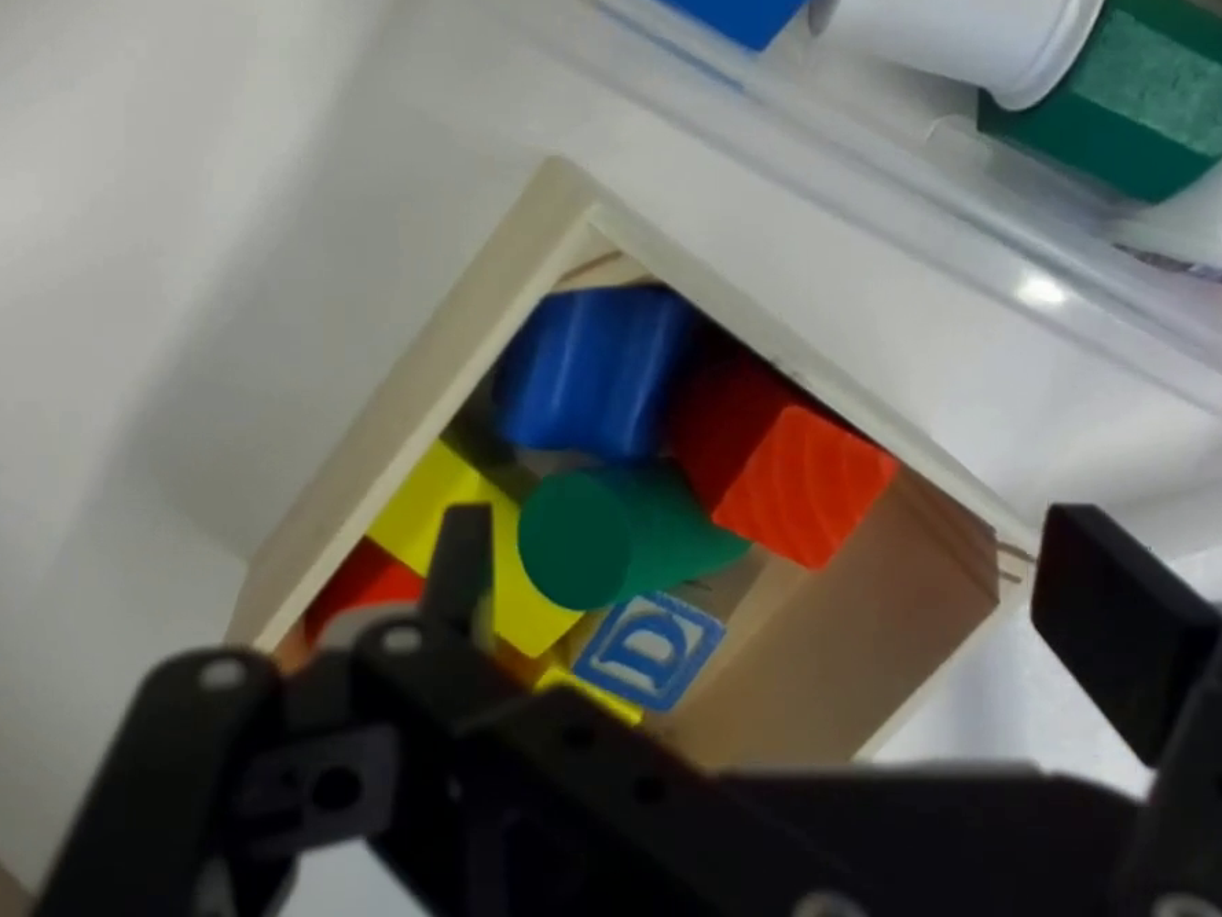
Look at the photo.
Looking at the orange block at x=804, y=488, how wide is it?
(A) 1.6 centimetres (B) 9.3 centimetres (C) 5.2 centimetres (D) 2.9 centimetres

(D) 2.9 centimetres

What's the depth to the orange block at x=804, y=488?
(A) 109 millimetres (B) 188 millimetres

(B) 188 millimetres

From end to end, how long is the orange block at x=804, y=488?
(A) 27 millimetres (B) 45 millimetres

(B) 45 millimetres

